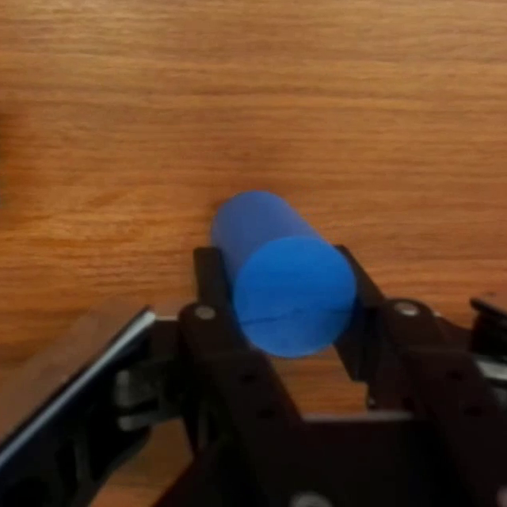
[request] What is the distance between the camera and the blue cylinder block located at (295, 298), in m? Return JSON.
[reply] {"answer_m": 0.142}
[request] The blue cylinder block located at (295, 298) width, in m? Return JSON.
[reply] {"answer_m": 0.028}
